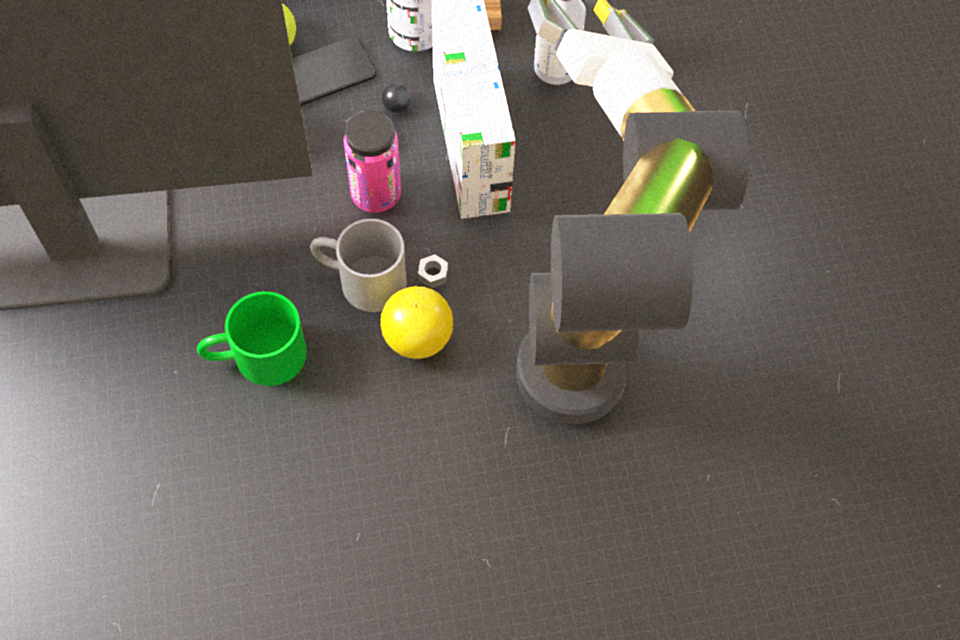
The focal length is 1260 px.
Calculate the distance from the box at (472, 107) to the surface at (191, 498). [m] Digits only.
0.53
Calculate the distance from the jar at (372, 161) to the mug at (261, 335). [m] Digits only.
0.24
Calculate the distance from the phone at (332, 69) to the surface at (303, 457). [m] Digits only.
0.53
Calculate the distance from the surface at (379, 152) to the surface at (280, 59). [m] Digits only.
0.20
